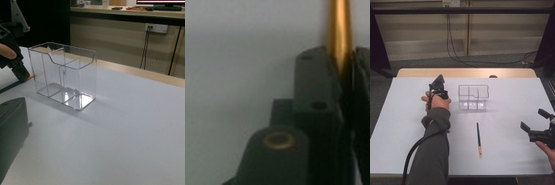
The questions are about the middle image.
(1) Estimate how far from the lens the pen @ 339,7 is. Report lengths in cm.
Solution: 10.6 centimeters
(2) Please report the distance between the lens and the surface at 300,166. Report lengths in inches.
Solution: 2.4 inches
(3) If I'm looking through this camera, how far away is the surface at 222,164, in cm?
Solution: 11.0 centimeters
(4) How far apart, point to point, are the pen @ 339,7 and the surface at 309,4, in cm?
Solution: 0.9 centimeters
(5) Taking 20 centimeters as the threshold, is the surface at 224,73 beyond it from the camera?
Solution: no
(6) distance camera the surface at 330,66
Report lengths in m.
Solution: 0.088 meters
